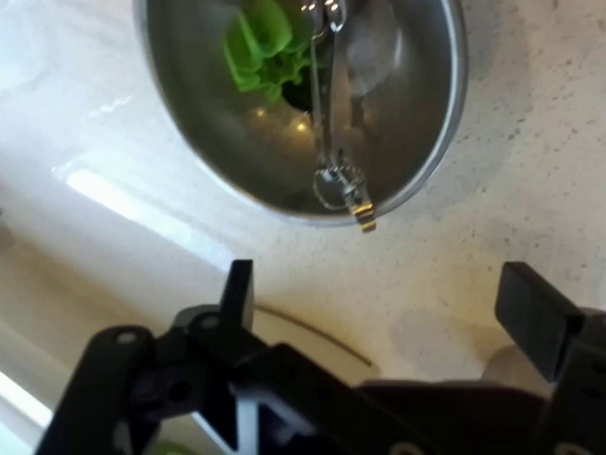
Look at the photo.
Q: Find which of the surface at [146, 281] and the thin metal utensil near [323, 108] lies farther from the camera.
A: surface at [146, 281]
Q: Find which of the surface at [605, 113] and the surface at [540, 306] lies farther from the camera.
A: surface at [605, 113]
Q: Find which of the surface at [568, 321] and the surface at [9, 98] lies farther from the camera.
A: surface at [9, 98]
